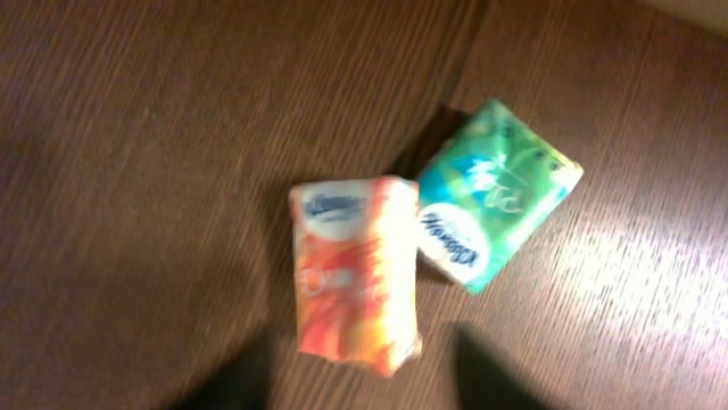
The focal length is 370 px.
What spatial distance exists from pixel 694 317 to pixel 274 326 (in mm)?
218

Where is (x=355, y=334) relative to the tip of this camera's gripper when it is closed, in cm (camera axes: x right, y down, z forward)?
(-0.2, 1.7, 5.3)

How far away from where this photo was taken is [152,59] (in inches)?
7.41

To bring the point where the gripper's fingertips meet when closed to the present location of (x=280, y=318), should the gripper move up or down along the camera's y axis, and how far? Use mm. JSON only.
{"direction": "down", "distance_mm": 22}

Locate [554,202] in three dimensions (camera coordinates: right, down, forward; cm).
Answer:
(8.6, -0.1, 16.3)

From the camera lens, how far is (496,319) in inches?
7.35

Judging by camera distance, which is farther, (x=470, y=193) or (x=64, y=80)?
(x=64, y=80)

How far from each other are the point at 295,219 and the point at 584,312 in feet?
0.508

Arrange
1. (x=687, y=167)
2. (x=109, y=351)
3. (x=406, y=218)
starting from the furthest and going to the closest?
1. (x=687, y=167)
2. (x=109, y=351)
3. (x=406, y=218)

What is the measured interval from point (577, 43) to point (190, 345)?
0.255m

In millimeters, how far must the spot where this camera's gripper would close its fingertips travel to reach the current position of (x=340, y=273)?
57

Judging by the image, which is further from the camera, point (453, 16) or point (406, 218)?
point (453, 16)

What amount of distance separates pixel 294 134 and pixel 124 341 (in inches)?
5.13

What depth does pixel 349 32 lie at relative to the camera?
0.194m

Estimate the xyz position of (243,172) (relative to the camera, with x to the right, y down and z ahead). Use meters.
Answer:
(-0.059, -0.016, 0.186)

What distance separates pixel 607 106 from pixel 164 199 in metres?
0.237

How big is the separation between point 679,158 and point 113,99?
0.300m

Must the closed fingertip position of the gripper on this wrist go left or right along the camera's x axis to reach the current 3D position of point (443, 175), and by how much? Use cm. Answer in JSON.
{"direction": "right", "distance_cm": 3.7}

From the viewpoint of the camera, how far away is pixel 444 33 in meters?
0.196

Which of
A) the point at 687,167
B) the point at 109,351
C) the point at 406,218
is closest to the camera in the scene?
the point at 406,218

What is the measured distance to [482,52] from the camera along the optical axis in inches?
7.72

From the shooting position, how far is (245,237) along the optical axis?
0.603ft

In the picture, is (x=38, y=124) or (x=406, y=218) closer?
(x=406, y=218)

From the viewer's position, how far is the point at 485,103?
19.4 cm

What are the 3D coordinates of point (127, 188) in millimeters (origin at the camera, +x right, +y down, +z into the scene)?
(-116, -8, 183)

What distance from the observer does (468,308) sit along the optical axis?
186 millimetres

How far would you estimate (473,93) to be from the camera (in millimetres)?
194
